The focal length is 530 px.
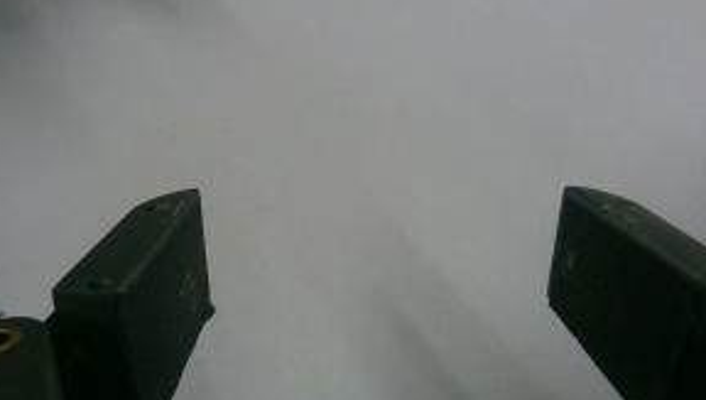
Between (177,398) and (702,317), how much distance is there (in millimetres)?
146

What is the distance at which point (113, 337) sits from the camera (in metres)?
0.069

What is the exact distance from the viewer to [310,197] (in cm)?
20.4

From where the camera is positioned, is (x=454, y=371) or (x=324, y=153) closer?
(x=454, y=371)

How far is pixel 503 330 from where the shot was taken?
0.160 meters

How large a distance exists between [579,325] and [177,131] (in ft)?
0.632

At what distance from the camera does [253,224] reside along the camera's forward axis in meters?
0.200

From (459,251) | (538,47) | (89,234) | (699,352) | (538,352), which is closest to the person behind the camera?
(699,352)

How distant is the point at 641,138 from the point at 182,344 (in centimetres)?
17.6

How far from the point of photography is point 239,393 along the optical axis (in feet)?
0.528

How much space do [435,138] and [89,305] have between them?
0.530 feet

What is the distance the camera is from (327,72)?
24.6 cm

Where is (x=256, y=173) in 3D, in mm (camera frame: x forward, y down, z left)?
(216, -11, 39)

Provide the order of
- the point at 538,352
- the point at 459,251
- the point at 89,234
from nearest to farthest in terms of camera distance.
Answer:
the point at 538,352 → the point at 459,251 → the point at 89,234

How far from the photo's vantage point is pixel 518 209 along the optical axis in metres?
0.185

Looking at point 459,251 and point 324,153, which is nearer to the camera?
point 459,251

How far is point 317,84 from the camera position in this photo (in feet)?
0.792

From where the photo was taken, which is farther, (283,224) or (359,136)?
(359,136)

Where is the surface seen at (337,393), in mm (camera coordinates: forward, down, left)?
(156, 58, 5)

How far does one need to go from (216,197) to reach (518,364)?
0.127 metres

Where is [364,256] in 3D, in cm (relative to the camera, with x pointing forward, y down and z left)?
(18.4, 2.0, -0.4)

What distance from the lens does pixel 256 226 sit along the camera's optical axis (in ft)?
0.654

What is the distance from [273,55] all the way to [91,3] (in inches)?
5.38
